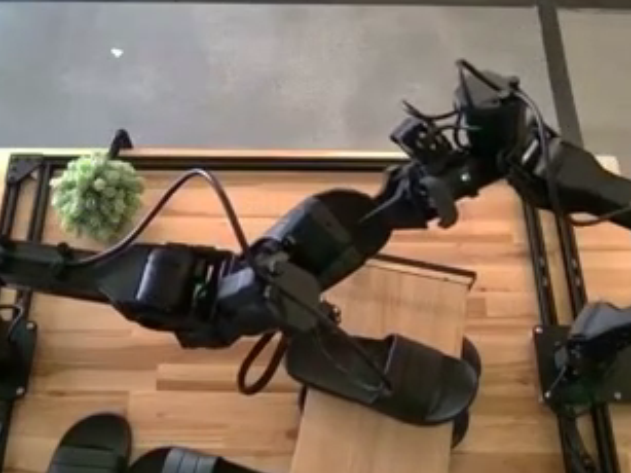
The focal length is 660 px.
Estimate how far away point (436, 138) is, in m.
0.731
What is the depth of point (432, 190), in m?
0.691
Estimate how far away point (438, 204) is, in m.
0.695
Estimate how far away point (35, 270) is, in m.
0.609
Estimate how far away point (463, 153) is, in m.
0.763
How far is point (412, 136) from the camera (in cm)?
74.6
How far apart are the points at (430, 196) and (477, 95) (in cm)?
12.5
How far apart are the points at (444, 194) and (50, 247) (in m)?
0.404
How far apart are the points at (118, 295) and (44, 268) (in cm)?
8.3
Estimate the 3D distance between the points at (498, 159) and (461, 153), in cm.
4.4
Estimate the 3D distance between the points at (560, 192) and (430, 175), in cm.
14.8
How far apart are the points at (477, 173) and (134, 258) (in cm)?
41.0
